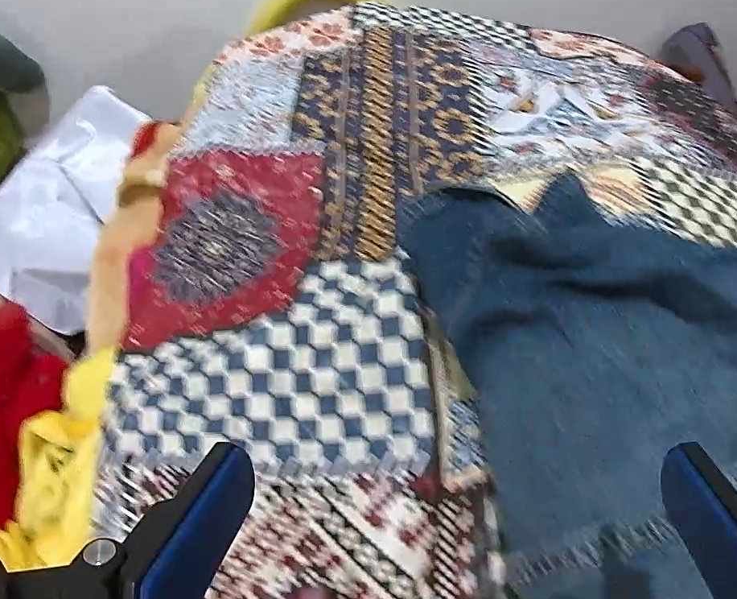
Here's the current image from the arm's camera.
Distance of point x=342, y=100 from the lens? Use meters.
0.479 m.
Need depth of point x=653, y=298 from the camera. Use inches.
7.4 in.
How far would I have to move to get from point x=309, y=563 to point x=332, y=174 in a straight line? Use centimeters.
32.7 cm.
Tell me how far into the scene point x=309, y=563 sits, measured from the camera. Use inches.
10.3 in.
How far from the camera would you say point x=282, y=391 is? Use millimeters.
301 mm.
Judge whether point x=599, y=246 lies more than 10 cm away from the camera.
Yes.
